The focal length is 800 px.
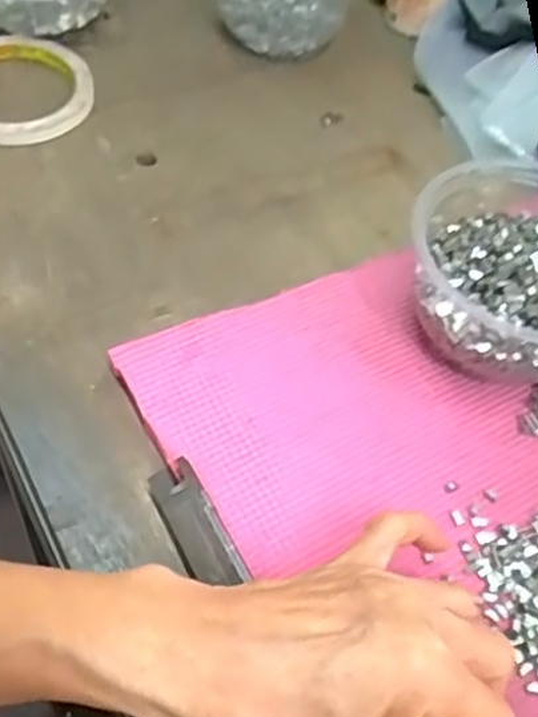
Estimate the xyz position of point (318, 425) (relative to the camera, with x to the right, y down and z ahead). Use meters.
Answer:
(0.024, 0.032, 0.379)

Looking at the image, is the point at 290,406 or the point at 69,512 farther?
the point at 290,406

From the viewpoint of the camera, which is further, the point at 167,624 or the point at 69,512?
the point at 69,512

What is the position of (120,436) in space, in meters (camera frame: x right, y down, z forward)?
(-0.070, 0.037, 0.373)

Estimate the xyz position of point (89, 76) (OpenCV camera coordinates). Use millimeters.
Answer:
(-117, -183, 529)

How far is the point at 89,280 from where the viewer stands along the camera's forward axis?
1.417ft

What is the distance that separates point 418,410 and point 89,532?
168 mm

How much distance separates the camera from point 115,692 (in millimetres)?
238

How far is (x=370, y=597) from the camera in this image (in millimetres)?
260

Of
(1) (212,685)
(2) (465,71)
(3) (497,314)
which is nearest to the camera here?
(1) (212,685)

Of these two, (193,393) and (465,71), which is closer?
(193,393)

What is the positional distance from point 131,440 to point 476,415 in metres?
0.169

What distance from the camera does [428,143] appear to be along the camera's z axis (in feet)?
1.738

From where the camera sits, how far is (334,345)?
410 millimetres

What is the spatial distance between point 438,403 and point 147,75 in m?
0.312

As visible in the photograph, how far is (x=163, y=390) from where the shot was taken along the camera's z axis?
37.8cm

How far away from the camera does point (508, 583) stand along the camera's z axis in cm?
33.8

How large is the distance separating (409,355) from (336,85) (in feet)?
0.778

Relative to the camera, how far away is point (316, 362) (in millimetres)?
401

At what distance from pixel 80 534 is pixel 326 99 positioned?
0.348 metres

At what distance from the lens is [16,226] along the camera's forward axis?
0.451 m

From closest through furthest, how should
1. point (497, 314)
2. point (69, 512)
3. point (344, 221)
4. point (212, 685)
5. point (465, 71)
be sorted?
1. point (212, 685)
2. point (69, 512)
3. point (497, 314)
4. point (344, 221)
5. point (465, 71)

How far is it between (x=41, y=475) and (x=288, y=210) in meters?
0.216
